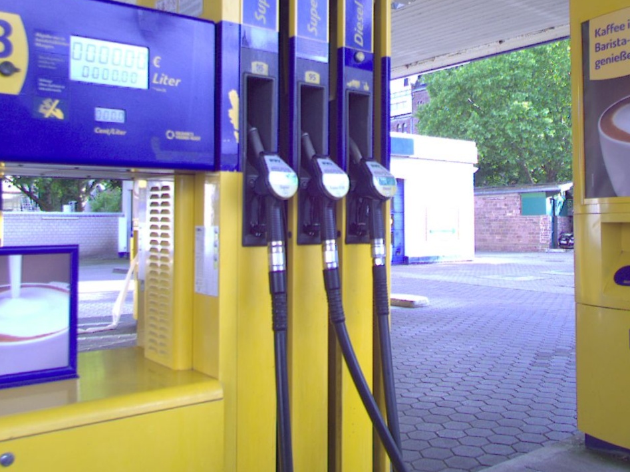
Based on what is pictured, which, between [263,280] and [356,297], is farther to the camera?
[263,280]

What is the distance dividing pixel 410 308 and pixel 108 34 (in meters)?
9.97

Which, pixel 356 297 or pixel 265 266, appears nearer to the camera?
pixel 356 297

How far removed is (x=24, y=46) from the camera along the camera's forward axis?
4.48 feet

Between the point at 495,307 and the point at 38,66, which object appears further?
the point at 495,307

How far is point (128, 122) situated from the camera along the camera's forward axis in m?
1.28

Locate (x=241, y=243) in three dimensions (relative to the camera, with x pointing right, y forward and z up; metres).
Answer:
(-2.30, 20.88, -0.22)

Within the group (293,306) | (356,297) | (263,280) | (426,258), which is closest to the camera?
(293,306)

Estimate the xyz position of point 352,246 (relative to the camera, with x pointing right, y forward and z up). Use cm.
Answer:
(63, 1081, -17)

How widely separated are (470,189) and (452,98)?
48.3 feet

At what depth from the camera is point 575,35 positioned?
3765mm

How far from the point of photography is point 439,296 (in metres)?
12.9

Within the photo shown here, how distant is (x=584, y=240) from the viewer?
3.73 m

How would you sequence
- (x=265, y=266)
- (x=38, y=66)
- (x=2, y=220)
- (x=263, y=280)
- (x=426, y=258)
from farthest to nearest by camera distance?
(x=426, y=258) → (x=265, y=266) → (x=263, y=280) → (x=2, y=220) → (x=38, y=66)

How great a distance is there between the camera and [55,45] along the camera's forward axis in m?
1.21

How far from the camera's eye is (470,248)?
2535 cm

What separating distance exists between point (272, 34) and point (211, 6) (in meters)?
0.30

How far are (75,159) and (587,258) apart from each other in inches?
123

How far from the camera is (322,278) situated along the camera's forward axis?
10456 millimetres

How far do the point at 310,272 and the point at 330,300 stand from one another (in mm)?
541

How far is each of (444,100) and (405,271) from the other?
22654 mm

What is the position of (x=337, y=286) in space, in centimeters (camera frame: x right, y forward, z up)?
(38, 1060, -77)

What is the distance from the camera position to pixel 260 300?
1204 centimetres
